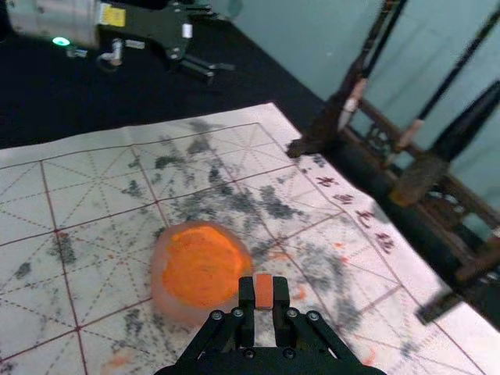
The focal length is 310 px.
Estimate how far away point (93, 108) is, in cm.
42.1
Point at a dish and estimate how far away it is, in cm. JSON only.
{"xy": [201, 266], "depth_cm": 27.9}
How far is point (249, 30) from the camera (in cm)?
70.2
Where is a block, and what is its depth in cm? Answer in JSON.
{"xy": [265, 290], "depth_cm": 14.8}
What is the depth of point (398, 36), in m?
0.428
